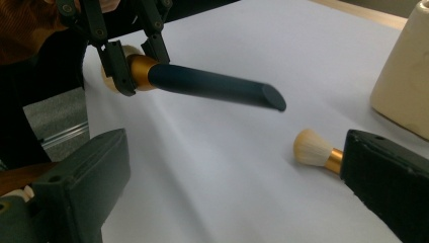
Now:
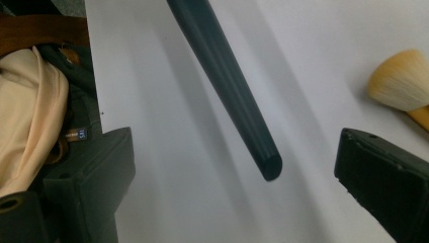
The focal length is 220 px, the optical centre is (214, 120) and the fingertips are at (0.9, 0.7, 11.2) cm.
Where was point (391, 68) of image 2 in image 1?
[299, 139]
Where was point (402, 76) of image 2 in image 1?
[305, 142]
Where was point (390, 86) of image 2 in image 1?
[303, 150]
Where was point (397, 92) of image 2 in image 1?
[309, 153]
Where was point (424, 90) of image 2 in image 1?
[321, 148]
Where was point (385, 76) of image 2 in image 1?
[298, 145]
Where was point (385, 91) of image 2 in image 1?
[303, 154]
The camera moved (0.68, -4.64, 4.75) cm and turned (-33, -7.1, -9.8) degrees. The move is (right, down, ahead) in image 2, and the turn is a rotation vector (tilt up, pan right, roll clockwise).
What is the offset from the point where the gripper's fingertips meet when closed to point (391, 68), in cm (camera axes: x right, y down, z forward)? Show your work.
In image 1: (299, 139)
Lens distortion: small
With the camera's turn undone = (299, 139) rotated by (33, 7.1, 9.8) degrees = (351, 21)
Parallax in y = 21 − 68 = -47 px
Pixels from centre = 21 − 120 = -99 px
Depth = (focal length × move down − pixels from centre × move ahead) ÷ parallax = (220 × (-4.64) − (-99) × 4.75) ÷ (-47) = (-1020.8 − (-470.25)) ÷ (-47) = -550.55 ÷ (-47) = 11.7 cm
Right of the camera = (x − centre x) × depth ÷ focal length = (391 − 214) × 11.7 ÷ 220 = 9.4 cm
Down from the camera = (y − centre y) × depth ÷ focal length = (68 − 120) × 11.7 ÷ 220 = -2.8 cm
From the fingertips = (right, down, depth) − fingertips = (9.4, -2.8, 11.7) − (0.9, 0.7, 11.2) = (8.5, -3.5, 0.5) cm
Between the fingers? no
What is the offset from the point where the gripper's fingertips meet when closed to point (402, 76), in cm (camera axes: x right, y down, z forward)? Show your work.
In image 1: (305, 142)
Lens distortion: small
With the camera's turn undone = (305, 142) rotated by (33, 7.1, 9.8) degrees = (357, 26)
Parallax in y = 26 − 76 = -50 px
Pixels from centre = 26 − 120 = -94 px
Depth = (focal length × move down − pixels from centre × move ahead) ÷ parallax = (220 × (-4.64) − (-94) × 4.75) ÷ (-50) = (-1020.8 − (-446.5)) ÷ (-50) = -574.3 ÷ (-50) = 11.5 cm
Right of the camera = (x − centre x) × depth ÷ focal length = (402 − 214) × 11.5 ÷ 220 = 9.8 cm
Down from the camera = (y − centre y) × depth ÷ focal length = (76 − 120) × 11.5 ÷ 220 = -2.3 cm
From the fingertips = (right, down, depth) − fingertips = (9.8, -2.3, 11.5) − (0.9, 0.7, 11.2) = (8.9, -3.0, 0.3) cm
Between the fingers? no
